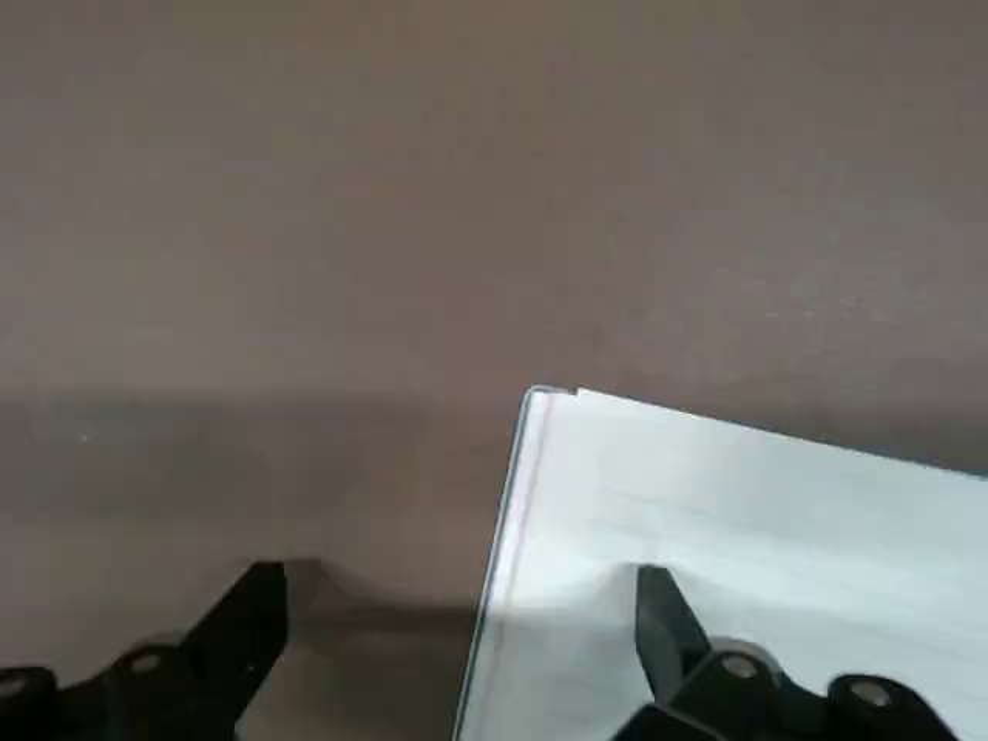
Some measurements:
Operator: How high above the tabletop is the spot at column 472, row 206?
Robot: It's 0 centimetres up.
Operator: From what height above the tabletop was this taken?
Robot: It's 15 centimetres up.
